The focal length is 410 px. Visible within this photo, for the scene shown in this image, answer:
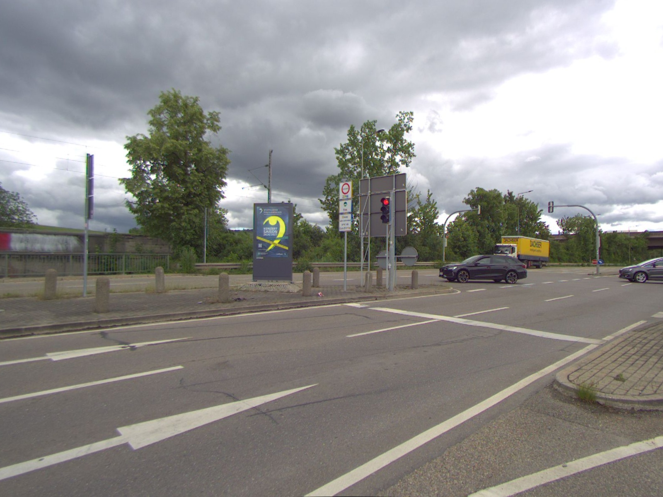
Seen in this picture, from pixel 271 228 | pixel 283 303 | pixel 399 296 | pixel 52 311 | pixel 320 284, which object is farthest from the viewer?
pixel 320 284

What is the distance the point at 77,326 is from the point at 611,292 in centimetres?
1773

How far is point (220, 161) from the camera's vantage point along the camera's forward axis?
83.1 ft

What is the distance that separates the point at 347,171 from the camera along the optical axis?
3694cm

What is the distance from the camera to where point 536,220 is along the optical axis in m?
65.6

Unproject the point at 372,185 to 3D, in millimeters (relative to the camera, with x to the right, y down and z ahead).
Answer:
(1710, -2487, 16724)

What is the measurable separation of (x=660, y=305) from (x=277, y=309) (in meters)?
11.6

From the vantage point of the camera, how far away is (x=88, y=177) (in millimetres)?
11314

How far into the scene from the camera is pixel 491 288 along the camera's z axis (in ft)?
53.7

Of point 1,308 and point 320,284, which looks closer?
point 1,308

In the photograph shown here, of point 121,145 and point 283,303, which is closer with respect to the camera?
point 283,303

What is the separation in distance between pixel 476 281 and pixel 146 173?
19.4 metres

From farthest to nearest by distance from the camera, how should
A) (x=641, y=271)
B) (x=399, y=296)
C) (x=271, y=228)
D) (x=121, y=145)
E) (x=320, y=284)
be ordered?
(x=641, y=271), (x=121, y=145), (x=320, y=284), (x=271, y=228), (x=399, y=296)

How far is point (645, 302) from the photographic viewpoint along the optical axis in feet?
42.8

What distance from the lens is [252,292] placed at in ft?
39.3

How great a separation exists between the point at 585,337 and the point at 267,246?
1009 cm

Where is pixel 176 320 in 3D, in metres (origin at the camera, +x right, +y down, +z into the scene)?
(-3.07, 1.38, 8.25)

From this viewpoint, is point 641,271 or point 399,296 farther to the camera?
point 641,271

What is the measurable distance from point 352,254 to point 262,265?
2147 cm

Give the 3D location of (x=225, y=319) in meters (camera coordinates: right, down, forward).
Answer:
(-2.19, 1.41, 8.53)

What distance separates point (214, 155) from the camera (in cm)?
2559

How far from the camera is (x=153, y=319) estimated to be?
8454 mm

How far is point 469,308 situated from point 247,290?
653cm
